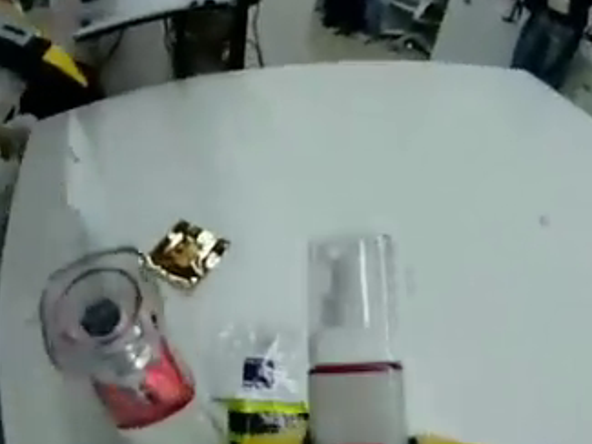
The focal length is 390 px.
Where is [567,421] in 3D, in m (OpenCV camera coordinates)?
(0.211, 0.157, 0.216)

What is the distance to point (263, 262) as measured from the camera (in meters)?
0.325

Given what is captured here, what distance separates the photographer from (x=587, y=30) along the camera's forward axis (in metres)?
1.513

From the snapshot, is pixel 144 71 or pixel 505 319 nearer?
pixel 505 319

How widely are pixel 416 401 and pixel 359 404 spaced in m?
0.173

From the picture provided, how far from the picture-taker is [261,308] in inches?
11.47

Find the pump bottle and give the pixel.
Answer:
(357, 441)

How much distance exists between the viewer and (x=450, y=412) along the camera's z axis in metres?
0.229

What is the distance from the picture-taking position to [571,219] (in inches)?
15.98

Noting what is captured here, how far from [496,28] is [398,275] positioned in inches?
102.83

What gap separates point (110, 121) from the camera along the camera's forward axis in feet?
1.642

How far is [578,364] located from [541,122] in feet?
1.798

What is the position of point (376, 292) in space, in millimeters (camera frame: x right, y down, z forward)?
(23, 21, 110)

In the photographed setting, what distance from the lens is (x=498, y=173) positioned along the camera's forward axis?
0.460 meters

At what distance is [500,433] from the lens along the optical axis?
215mm

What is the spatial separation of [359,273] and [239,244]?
0.775 ft

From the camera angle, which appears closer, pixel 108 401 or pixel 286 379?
pixel 108 401

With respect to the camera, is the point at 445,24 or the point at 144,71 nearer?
the point at 144,71
